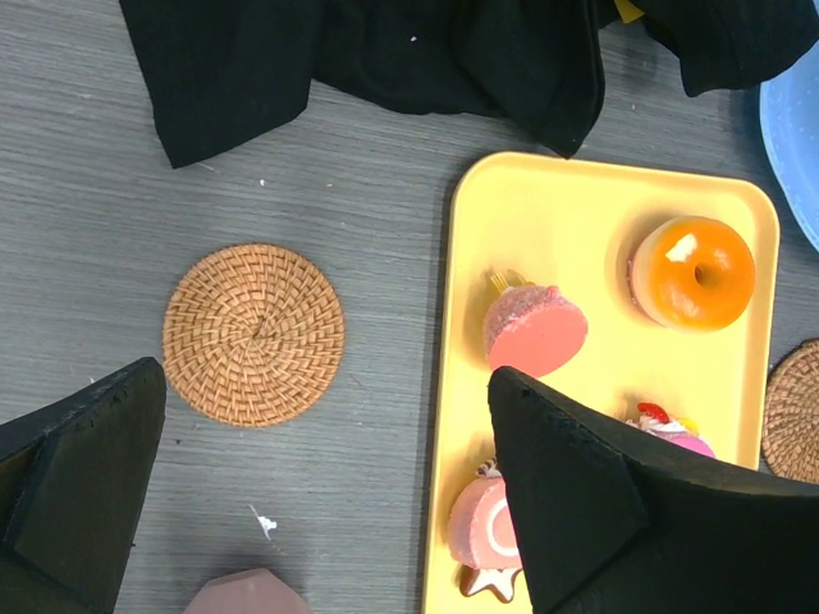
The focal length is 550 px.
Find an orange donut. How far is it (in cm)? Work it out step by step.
Position in the image: (692, 267)
Endpoints: (631, 273), (754, 273)
Size in the image = 754 - 631 = 123 px
Real size ≈ 7.0 cm
Distance from the camera = focal length · real size / size in the image = 550 · 7.0 / 123 = 31.3 cm
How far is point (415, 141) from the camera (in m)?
0.31
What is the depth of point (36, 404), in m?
0.28
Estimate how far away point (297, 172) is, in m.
0.30
